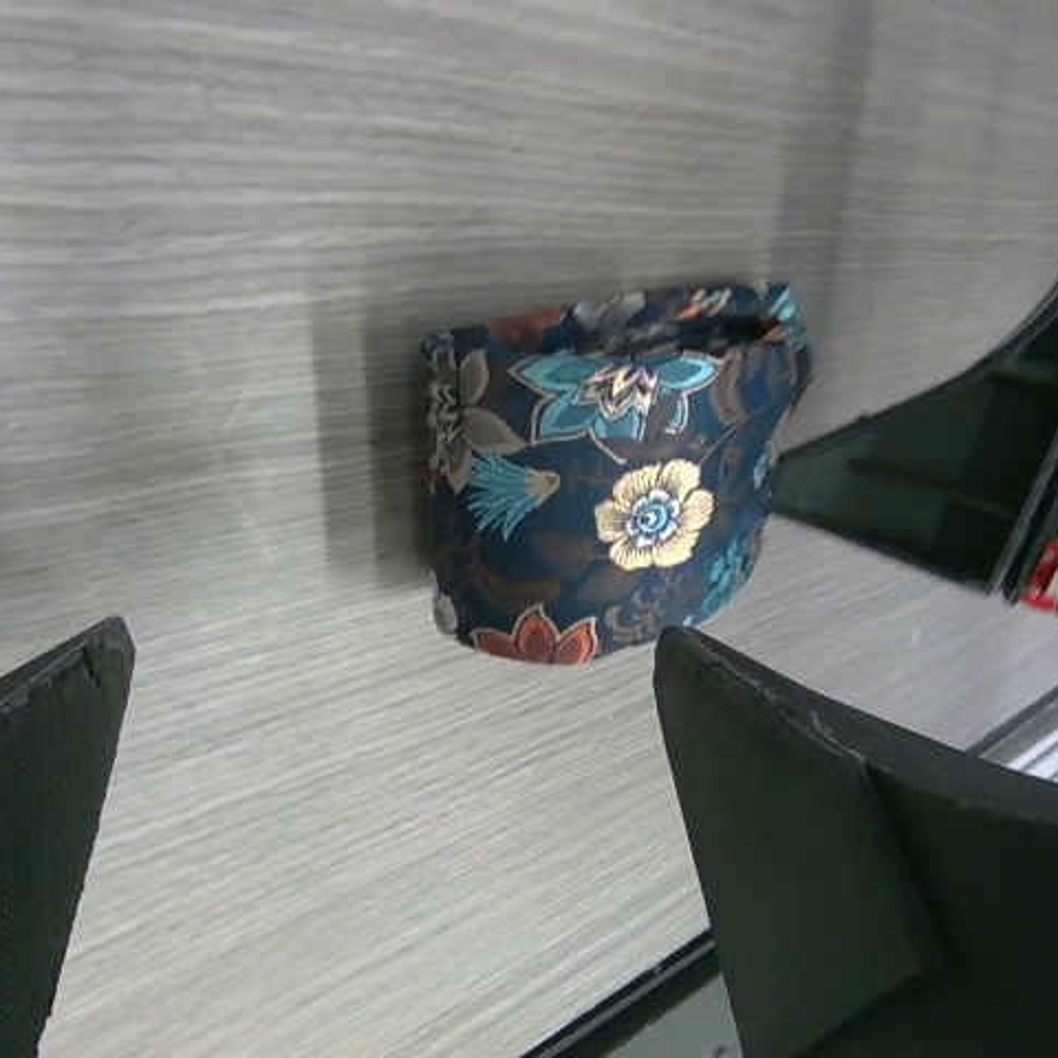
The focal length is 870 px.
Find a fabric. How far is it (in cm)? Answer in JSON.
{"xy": [607, 430], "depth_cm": 17.2}
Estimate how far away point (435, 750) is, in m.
0.244
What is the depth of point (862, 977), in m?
0.085
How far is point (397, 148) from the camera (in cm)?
19.3
